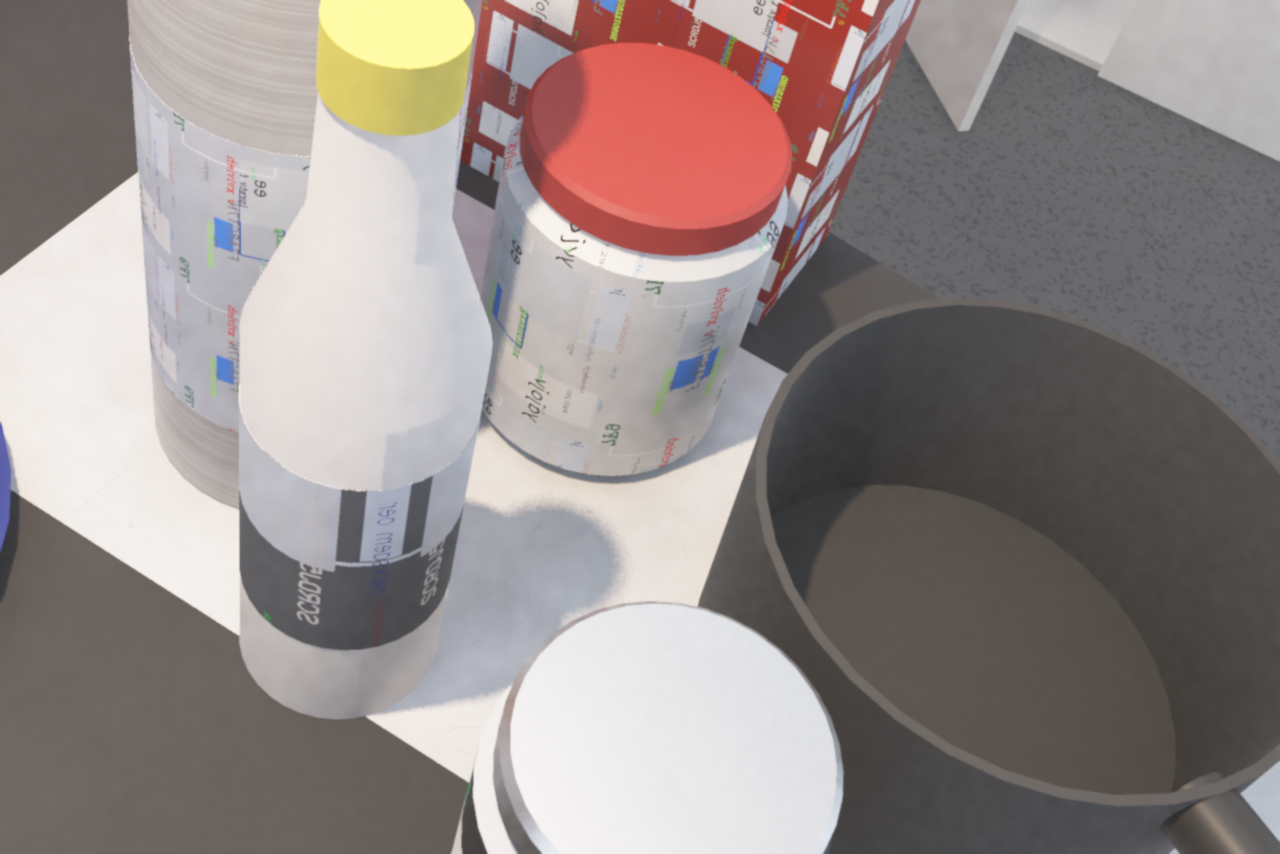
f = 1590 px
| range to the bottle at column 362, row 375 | 35.6cm |
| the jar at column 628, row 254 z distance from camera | 46.2cm |
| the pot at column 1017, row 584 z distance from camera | 54.5cm |
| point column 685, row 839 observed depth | 31.0cm |
